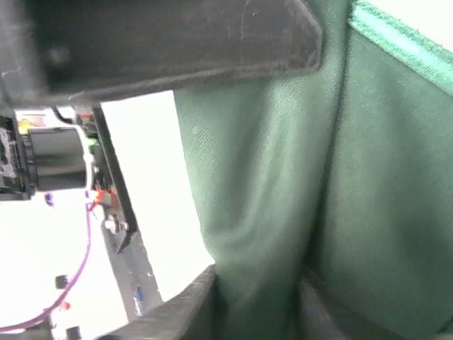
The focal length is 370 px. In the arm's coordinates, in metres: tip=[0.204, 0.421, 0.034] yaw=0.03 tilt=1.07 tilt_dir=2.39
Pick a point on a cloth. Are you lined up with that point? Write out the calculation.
Cloth: pixel (390, 171)
Spot straight below the gripper: (287, 263)
Gap right in the picture ≈ 0.048 m
Gap up in the picture ≈ 0.043 m
Picture right, in the arm's axes = (cos(yaw), sin(yaw)) = (cos(0.03), sin(0.03)) = (1.000, 0.030)
Picture up, in the arm's axes = (-sin(yaw), cos(yaw)) = (-0.030, 1.000)
Move = gap right · picture right + gap up · picture up = 0.048 · (1.000, 0.030) + 0.043 · (-0.030, 1.000) = (0.047, 0.044) m
Goal = tip + move = (0.204, 0.421) + (0.047, 0.044) = (0.251, 0.465) m
Distance to move = √(0.047² + 0.044²) = 0.064 m
Lined up (within 0.02 m)? 0.064 ≥ 0.02, so no
